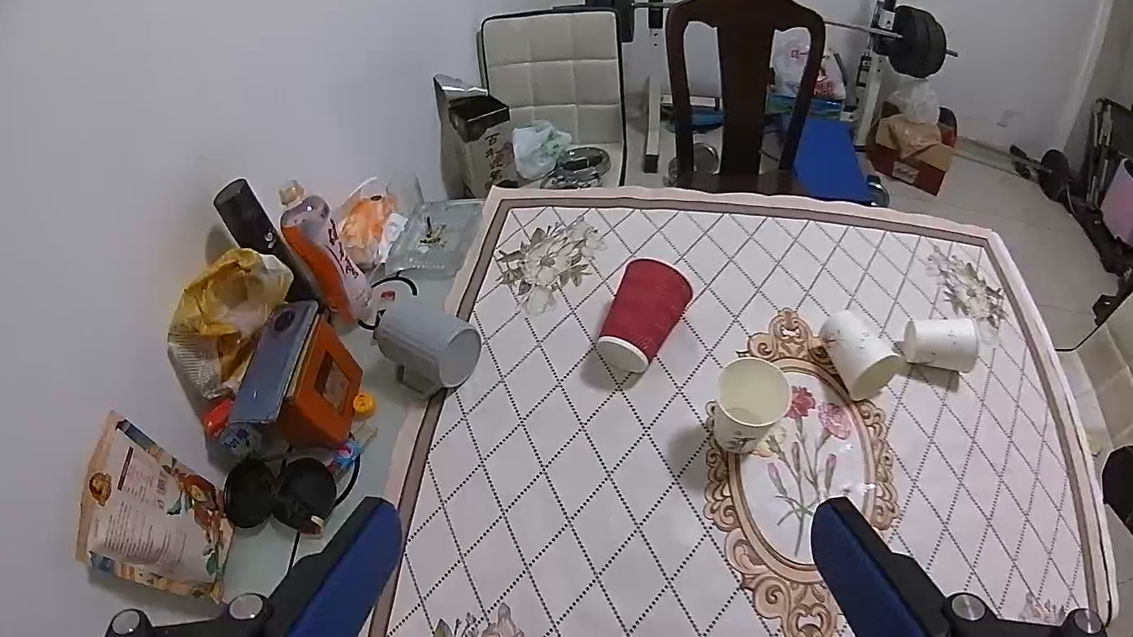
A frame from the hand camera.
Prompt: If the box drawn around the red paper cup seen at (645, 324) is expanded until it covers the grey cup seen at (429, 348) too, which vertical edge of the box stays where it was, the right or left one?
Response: Right

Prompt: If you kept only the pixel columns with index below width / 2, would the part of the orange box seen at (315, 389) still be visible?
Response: Yes

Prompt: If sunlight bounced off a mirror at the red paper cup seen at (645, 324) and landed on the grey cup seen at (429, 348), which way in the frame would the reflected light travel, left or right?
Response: Left

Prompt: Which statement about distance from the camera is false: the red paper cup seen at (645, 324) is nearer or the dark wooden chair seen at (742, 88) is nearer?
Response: The dark wooden chair is nearer

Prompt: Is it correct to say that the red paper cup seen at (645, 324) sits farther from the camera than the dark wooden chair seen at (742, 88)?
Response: No

